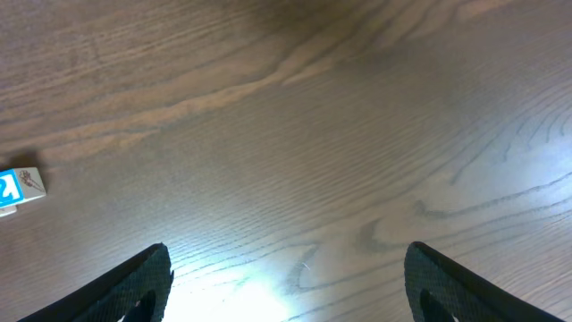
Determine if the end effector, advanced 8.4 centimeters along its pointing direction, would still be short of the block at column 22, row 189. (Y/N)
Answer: Y
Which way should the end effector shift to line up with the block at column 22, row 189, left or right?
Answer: left
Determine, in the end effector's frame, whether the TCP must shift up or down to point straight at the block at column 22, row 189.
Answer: down
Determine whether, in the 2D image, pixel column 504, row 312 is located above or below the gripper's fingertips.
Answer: below
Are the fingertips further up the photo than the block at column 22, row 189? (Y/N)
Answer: N
